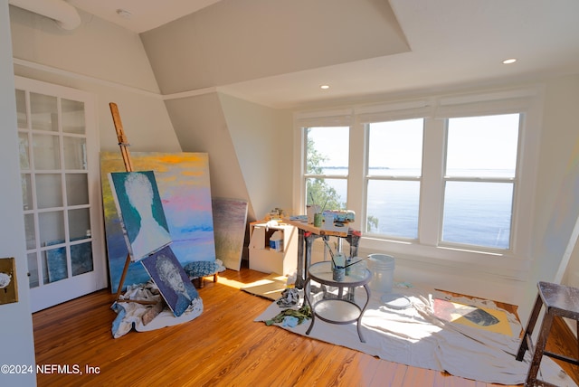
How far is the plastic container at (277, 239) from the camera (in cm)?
376.4
